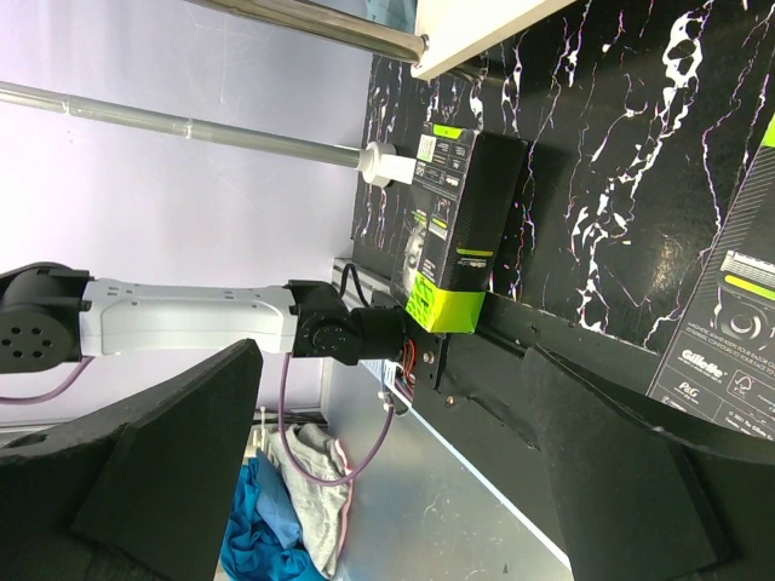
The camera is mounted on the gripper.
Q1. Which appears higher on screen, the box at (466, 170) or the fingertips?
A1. The box at (466, 170).

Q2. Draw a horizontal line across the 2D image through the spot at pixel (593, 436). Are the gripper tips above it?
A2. Yes.

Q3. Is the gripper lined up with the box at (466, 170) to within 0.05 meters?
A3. No.

